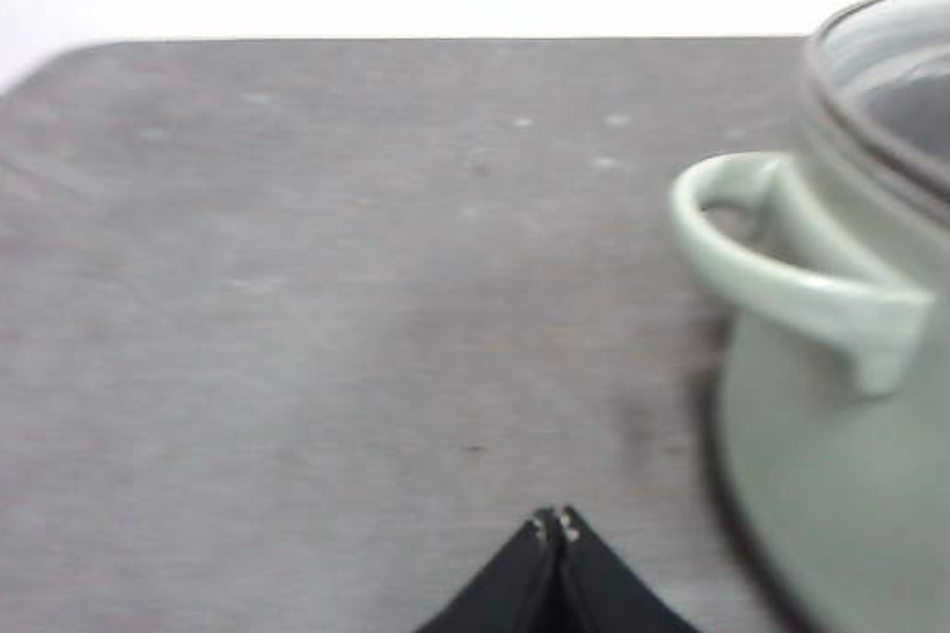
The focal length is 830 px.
From the fingertips, the distance to the steamer located at (943, 475) comes to 91mm.
